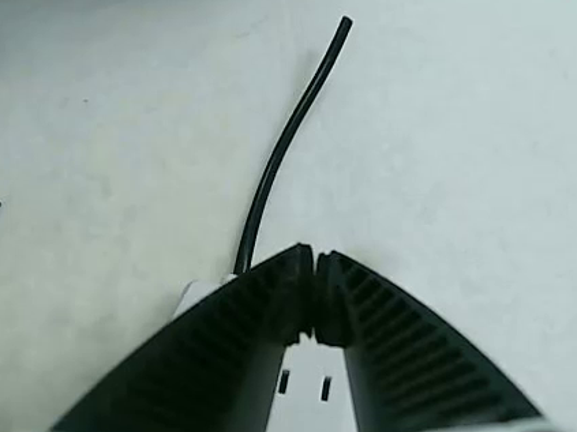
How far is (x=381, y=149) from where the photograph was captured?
240mm

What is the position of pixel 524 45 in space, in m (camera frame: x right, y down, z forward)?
(0.106, -0.077, 0.268)

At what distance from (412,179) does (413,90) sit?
0.045m

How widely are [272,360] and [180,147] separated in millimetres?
143

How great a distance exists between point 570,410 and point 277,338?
0.123m

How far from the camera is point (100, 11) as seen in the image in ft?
0.913

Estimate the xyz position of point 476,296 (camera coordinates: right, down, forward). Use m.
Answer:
(0.064, 0.027, 0.210)

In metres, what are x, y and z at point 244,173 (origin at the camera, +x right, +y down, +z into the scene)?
(-0.016, -0.016, 0.232)

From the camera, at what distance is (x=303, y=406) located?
17.3 centimetres

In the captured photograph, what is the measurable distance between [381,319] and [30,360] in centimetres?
13.3

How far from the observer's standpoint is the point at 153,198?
228 mm

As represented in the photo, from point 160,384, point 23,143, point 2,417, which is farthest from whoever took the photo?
point 23,143

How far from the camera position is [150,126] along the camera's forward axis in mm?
245

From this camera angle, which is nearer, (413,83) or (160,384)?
(160,384)

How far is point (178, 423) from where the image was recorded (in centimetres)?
8.6

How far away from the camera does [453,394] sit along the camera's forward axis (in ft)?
0.293

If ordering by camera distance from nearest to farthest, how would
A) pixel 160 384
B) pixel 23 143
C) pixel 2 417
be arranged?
pixel 160 384, pixel 2 417, pixel 23 143

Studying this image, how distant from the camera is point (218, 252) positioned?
0.216m

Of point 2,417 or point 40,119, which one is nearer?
point 2,417

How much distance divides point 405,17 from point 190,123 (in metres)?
0.113

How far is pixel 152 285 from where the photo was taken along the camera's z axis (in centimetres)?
21.0

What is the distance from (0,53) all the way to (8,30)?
1.4 cm

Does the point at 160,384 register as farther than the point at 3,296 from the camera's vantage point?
No
